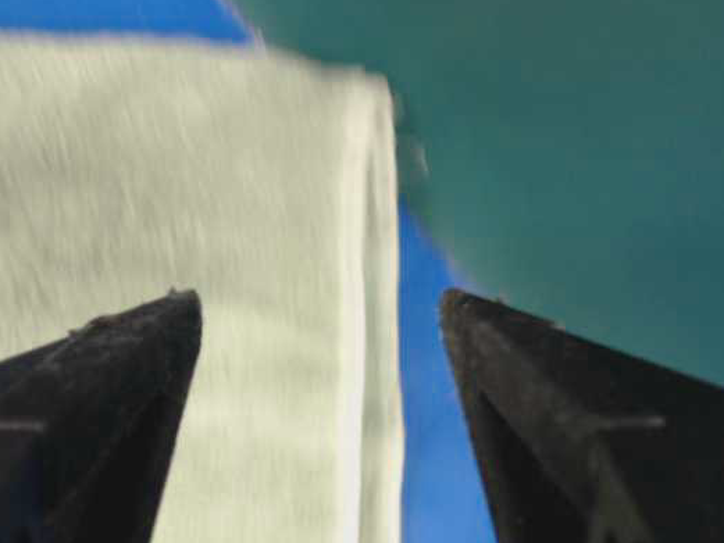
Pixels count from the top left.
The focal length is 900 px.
Input: How far is the spot at pixel (181, 171) away from the spot at pixel (154, 57)?
a. 20 mm
b. 39 mm
c. 77 mm
Output: b. 39 mm
Input: If you stretched a string from the spot at pixel (349, 184) straight to the spot at pixel (232, 167), how long would it be?
a. 95 mm
b. 151 mm
c. 59 mm
d. 37 mm
Output: d. 37 mm
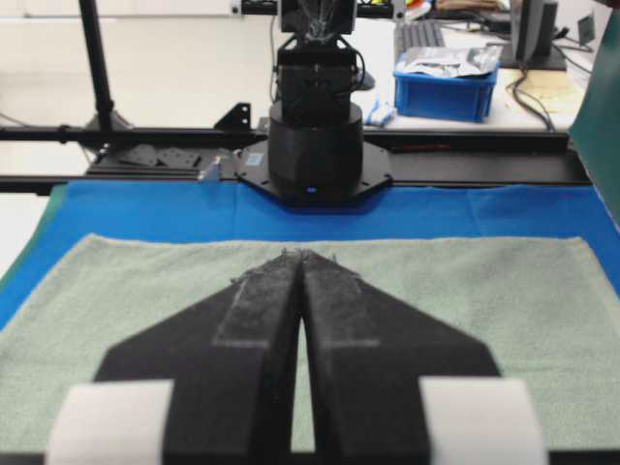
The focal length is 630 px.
Input: How far is the spot at pixel (346, 249) away from the spot at pixel (457, 207)?
a. 158 mm
b. 108 mm
c. 232 mm
Output: a. 158 mm
Input: If you stretched a string from the spot at pixel (532, 397) straight to the spot at pixel (547, 204), how long would it be?
a. 1254 mm
b. 688 mm
Output: b. 688 mm
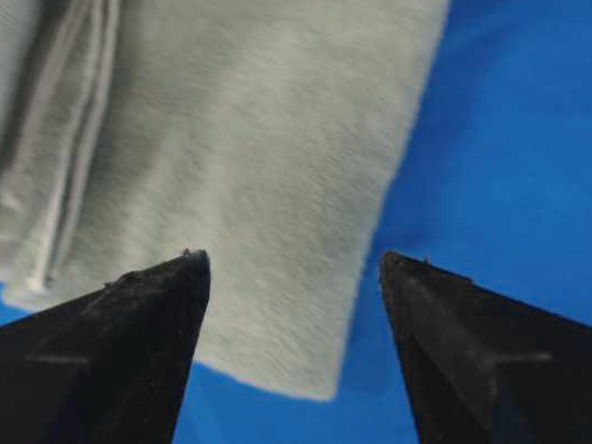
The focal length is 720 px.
Input: How far is the spot at pixel (492, 23) away from the spot at pixel (167, 148)?
a. 165 mm
b. 92 mm
Output: a. 165 mm
Input: If you stretched a string from the spot at pixel (48, 362) straight to the spot at pixel (500, 190), how long would it be?
a. 271 mm
b. 502 mm
c. 929 mm
Output: a. 271 mm
